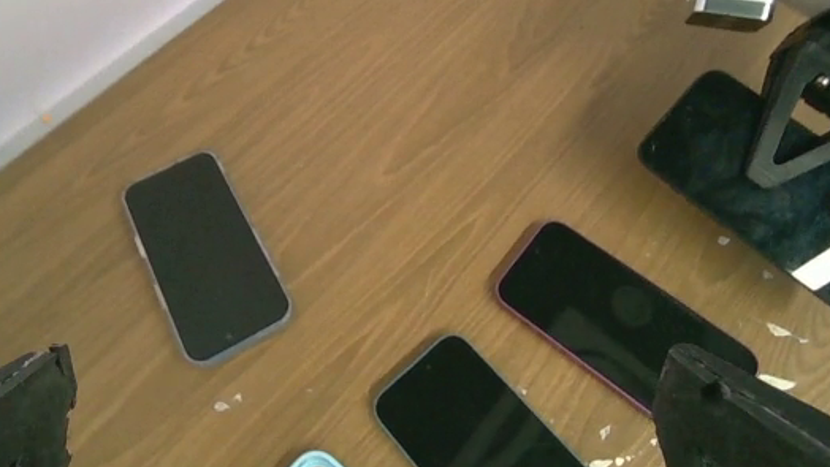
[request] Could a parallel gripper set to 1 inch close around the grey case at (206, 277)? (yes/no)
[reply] No
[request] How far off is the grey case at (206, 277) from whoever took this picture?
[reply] Roughly 405 millimeters
